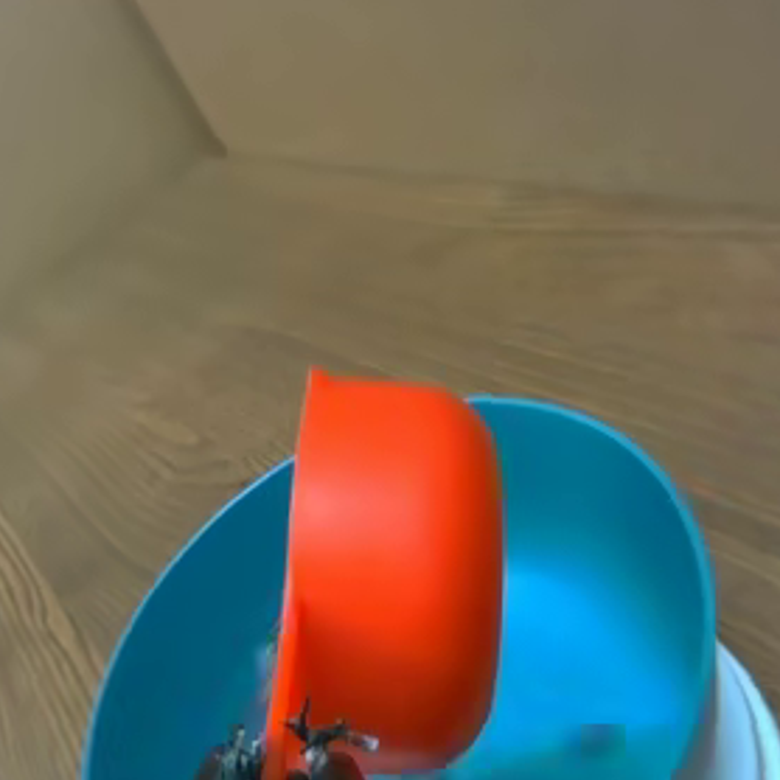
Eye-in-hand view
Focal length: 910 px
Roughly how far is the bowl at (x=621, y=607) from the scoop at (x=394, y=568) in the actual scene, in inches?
6.3 in
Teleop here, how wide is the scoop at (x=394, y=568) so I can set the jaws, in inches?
1.2 in
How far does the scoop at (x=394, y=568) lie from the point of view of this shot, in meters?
0.120 m
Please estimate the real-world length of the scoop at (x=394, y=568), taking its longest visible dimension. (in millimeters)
57 mm
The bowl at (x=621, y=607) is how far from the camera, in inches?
10.1 in
